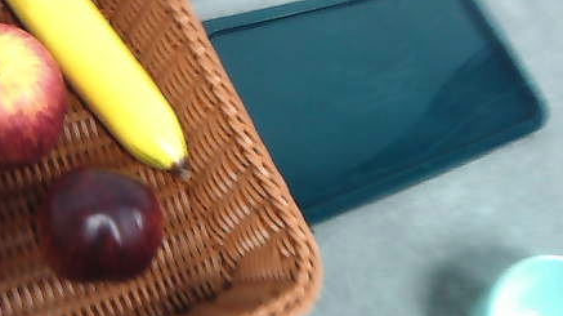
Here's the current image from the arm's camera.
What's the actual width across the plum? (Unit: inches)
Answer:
2.3 inches
